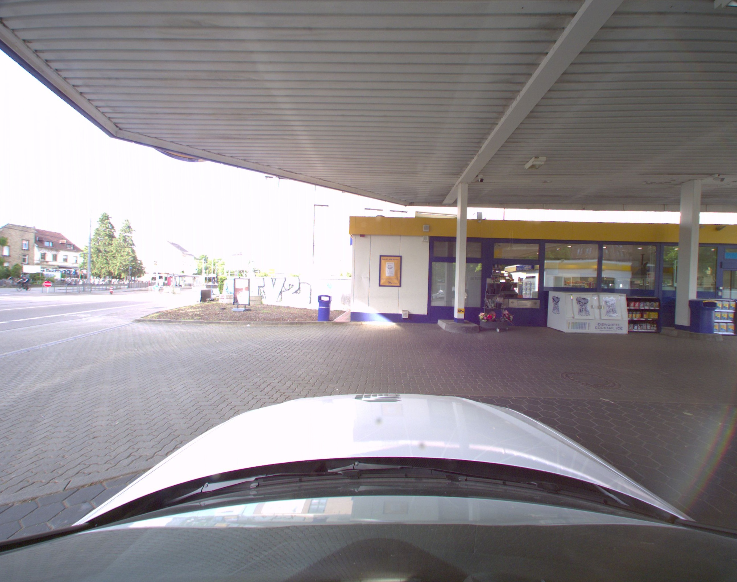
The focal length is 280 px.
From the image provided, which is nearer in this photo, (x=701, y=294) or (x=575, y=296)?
(x=575, y=296)

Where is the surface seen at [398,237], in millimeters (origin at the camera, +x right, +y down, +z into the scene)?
(851, -1737, 9364)

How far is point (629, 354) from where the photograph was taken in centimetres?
602

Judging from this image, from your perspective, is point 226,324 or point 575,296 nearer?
point 575,296

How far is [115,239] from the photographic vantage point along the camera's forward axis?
206ft

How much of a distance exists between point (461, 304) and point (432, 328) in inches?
45.0

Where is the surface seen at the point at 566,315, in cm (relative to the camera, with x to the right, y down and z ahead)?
(576, 77, 825)

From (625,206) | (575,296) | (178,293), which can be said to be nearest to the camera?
(575,296)

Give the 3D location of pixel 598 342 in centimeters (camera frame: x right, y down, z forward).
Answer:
(580, 135, 712)

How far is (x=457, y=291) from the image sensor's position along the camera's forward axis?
27.4 ft

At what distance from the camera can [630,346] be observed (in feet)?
22.0

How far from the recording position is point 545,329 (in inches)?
338

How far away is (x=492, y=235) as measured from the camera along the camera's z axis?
9157 mm

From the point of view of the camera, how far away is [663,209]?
1052 cm

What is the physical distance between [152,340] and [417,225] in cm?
855

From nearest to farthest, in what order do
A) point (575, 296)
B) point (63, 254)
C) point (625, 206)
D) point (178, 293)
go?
point (575, 296) → point (625, 206) → point (178, 293) → point (63, 254)

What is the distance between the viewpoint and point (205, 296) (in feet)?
72.7

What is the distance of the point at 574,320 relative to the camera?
8235 millimetres

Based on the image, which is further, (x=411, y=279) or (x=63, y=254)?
(x=63, y=254)

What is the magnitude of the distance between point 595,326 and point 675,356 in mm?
2311

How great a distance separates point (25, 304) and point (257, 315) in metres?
18.5

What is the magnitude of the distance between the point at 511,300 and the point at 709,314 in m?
5.04

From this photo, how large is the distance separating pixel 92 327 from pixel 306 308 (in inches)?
341
